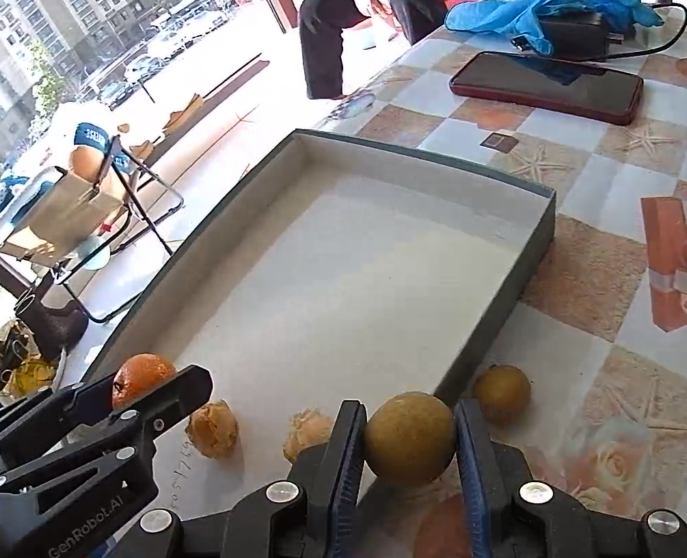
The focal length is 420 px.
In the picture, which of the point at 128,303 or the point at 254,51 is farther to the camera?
the point at 254,51

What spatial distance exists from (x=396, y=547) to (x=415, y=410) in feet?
0.319

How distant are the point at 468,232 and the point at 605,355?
106mm

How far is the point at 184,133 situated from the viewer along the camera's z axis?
1661mm

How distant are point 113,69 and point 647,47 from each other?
252.3cm

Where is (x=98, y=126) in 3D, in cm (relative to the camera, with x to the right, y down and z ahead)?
(-76.6, -46.8, 107.6)

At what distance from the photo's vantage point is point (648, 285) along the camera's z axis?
0.567 ft

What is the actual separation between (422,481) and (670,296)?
162 mm

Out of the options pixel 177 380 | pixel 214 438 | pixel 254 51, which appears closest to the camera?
pixel 177 380

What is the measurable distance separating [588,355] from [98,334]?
1.556 meters

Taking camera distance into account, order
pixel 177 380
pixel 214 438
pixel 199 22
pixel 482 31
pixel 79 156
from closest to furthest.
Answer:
pixel 177 380, pixel 214 438, pixel 482 31, pixel 79 156, pixel 199 22

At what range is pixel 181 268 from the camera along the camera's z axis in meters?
0.286

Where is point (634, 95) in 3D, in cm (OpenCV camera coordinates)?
(21.7, -14.8, 24.6)

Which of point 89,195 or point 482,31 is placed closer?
point 482,31

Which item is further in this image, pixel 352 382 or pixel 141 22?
pixel 141 22

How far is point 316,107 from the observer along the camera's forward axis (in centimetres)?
160.0

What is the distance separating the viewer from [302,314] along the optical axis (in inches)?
9.72

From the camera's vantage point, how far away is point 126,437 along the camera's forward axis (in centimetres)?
12.9

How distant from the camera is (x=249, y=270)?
28.8cm

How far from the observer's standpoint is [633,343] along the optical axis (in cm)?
16.2

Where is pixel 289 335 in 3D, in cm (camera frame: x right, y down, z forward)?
(-3.2, 3.2, 24.1)

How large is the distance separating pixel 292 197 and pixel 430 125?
12.4 cm

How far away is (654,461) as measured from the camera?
0.421ft
